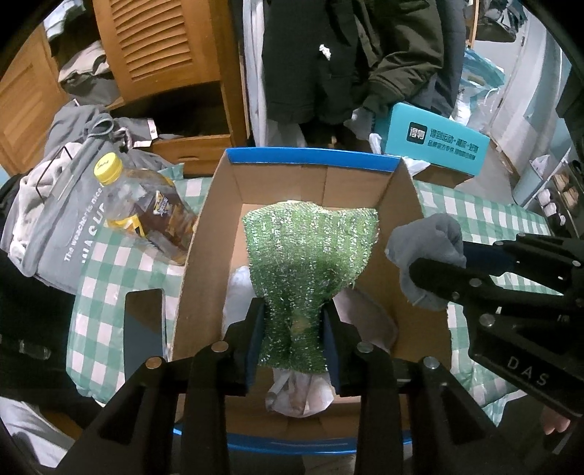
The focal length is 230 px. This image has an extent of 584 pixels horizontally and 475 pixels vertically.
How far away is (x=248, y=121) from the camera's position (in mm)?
656

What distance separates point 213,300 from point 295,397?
0.134 metres

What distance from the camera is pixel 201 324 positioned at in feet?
0.651

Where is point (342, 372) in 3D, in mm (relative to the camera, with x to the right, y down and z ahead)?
(18, 44, 68)

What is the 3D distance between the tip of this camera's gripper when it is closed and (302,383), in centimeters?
11.0

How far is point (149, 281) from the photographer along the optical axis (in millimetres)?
291

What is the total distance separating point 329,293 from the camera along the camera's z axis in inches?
4.32

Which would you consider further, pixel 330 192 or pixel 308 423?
pixel 330 192

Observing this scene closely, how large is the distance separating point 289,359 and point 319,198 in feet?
0.821

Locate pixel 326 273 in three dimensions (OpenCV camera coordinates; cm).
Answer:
(1.8, 1.4, 11.2)

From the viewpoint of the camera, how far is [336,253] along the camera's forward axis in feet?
0.382

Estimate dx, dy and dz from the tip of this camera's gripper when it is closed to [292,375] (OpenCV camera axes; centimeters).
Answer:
(0.2, 8.9, 5.8)

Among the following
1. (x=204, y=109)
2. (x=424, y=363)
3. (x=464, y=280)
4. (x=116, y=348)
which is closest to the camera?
(x=424, y=363)

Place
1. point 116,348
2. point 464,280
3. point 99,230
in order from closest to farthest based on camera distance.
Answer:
point 464,280 → point 116,348 → point 99,230

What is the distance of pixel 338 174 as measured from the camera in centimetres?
27.4

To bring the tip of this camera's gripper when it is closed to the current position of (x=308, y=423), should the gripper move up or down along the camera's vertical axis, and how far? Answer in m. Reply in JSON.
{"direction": "down", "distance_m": 0.145}

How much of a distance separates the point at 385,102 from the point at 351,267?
46.1cm

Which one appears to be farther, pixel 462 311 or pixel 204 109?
pixel 204 109

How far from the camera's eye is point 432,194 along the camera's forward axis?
341 mm

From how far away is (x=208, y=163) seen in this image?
2.477 feet

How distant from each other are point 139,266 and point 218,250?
172 millimetres

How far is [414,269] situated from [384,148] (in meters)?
0.453

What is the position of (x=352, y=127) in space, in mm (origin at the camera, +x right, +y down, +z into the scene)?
(180, -344, 567)

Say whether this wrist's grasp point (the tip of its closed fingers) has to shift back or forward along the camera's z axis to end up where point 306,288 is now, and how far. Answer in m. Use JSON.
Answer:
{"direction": "back", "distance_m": 0.022}

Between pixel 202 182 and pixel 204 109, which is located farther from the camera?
pixel 204 109

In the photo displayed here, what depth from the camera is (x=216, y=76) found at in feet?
1.505

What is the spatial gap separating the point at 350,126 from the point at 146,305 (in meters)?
0.654
